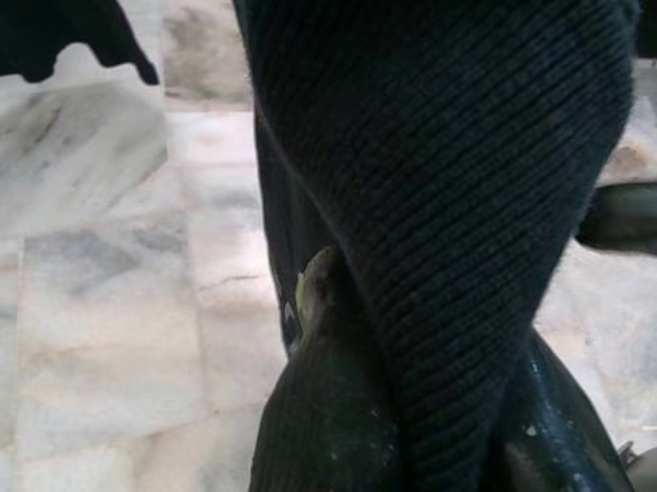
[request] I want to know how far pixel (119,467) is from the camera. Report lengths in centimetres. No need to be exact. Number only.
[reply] 76
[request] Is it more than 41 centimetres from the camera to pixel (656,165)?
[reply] yes
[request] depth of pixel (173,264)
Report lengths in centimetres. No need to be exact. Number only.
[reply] 89
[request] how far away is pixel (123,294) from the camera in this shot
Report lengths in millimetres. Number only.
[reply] 869
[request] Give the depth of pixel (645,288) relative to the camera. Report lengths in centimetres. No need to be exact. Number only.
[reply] 86
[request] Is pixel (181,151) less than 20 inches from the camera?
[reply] no
